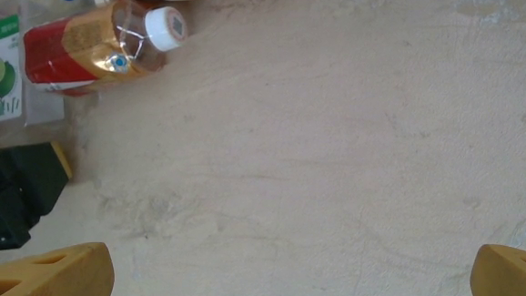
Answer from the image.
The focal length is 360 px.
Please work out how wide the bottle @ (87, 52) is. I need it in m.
0.055 metres or so.

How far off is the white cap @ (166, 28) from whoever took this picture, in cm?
Maybe 25.9 centimetres.

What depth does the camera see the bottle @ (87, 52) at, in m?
Close to 0.262 metres.

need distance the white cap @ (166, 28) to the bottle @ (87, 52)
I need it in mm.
Around 62 millimetres.

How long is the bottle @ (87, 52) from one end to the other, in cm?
About 12.9 centimetres.

